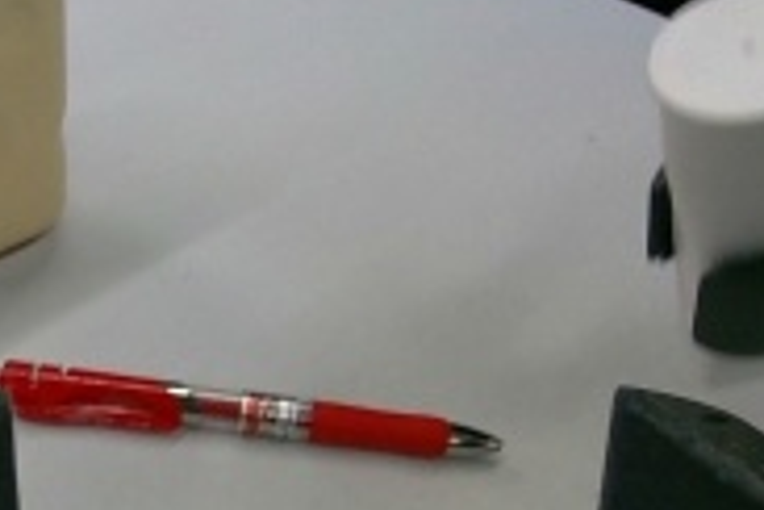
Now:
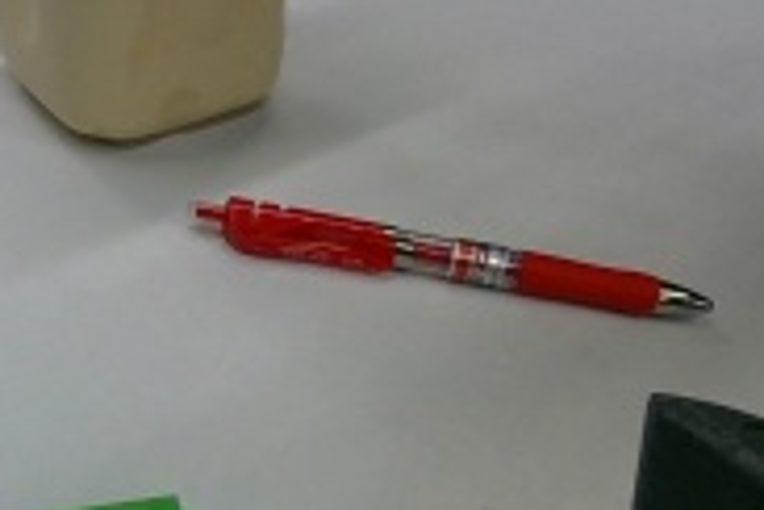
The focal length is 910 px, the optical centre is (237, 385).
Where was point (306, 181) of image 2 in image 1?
[91, 329]
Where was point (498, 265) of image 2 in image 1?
[289, 418]
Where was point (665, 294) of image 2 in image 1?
[455, 437]
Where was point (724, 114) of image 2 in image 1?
[519, 210]
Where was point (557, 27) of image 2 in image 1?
[359, 116]
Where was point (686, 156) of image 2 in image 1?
[482, 262]
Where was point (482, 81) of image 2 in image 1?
[282, 186]
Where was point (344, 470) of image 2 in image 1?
out of view
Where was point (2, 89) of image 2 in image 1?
out of view
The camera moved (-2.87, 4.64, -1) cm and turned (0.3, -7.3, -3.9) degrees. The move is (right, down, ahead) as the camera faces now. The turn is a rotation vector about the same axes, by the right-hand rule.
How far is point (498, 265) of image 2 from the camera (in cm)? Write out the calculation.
Same point in image 1: (289, 418)
Lens distortion: small
Corrected for the turn = (289, 418) rotated by (-0.3, 7.3, 3.9) degrees = (404, 431)
Shift in y = 431 - 265 = 166 px
Pixels from centre = 431 - 385 = 46 px
Depth = (focal length * move down - pixels from centre * move ahead) / shift = (910 * 4.64 - 46 * (-1)) / 166 = (4222.4 - (-46)) / 166 = 4268.4 / 166 = 25.7 cm
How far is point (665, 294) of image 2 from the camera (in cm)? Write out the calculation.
Same point in image 1: (455, 437)
Lens distortion: small
Corrected for the turn = (455, 437) rotated by (-0.3, 7.3, 3.9) degrees = (578, 463)
Shift in y = 463 - 294 = 169 px
Pixels from centre = 463 - 385 = 78 px
Depth = (focal length * move down - pixels from centre * move ahead) / shift = (910 * 4.64 - 78 * (-1)) / 169 = (4222.4 - (-78)) / 169 = 4300.4 / 169 = 25.4 cm
